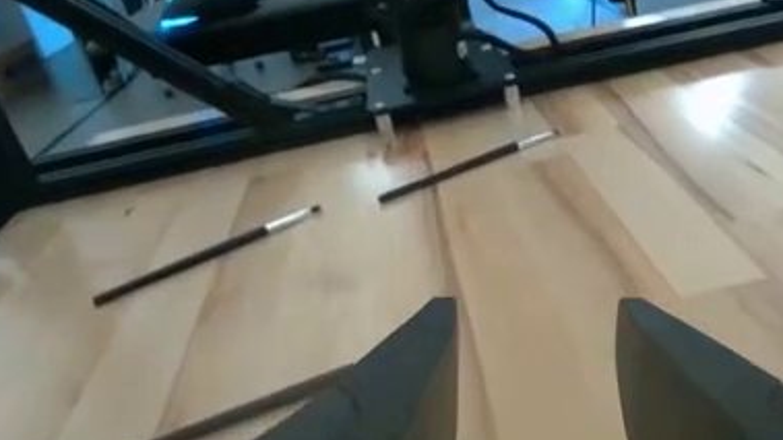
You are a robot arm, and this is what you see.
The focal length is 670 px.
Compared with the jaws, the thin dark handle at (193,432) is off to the left.
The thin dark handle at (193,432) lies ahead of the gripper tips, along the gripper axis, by 5.1 in.
